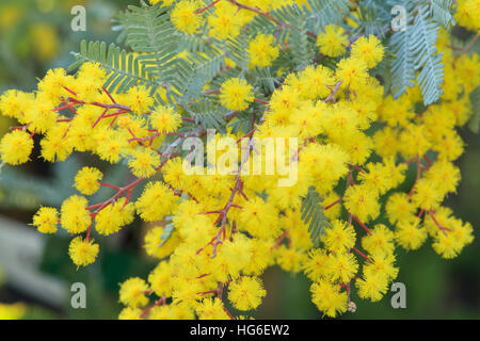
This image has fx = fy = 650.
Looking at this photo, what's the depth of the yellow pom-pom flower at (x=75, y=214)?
17 centimeters
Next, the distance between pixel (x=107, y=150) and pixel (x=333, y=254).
6 centimeters
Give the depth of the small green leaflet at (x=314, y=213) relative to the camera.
17 centimeters
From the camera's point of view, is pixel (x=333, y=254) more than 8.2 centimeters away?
yes
